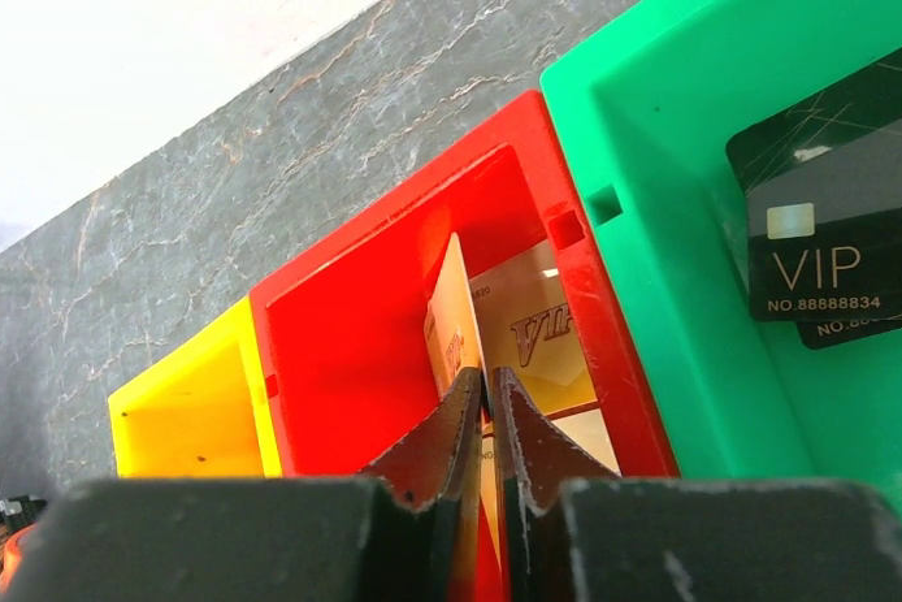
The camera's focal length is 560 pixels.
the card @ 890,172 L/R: right
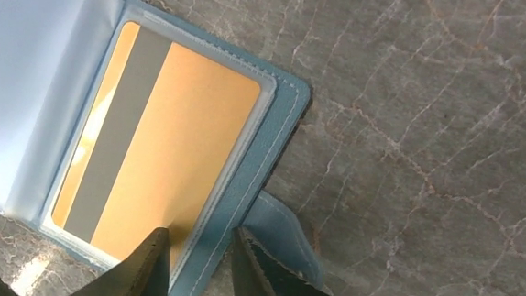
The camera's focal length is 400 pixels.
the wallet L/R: left
